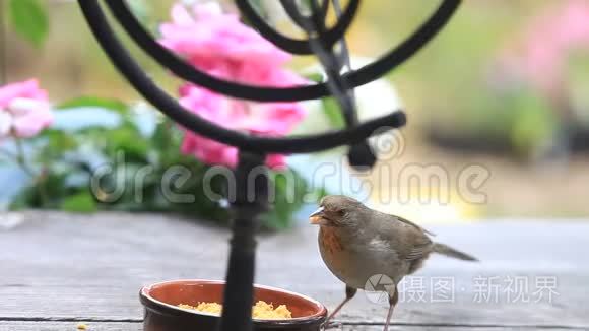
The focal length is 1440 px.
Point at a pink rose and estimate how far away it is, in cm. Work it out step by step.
Position in the image: (237, 122)
Edges: (186, 130), (298, 122)
Span in the image = sqrt((298 - 186)**2 + (130 - 122)**2) = 112 px
Actual span ~ 10.3 cm
Depth = focal length * actual span / span in the image = 1440 * 10.3 / 112 = 132.4 cm
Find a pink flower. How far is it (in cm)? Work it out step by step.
Position in the image: (217, 39)
Edges: (161, 24), (289, 59)
Span in the image = sqrt((289 - 161)**2 + (59 - 24)**2) = 133 px
Actual span ~ 12.2 cm
Depth = focal length * actual span / span in the image = 1440 * 12.2 / 133 = 132.1 cm
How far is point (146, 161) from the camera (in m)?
1.563
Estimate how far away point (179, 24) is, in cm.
137.0
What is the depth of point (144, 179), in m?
1.547
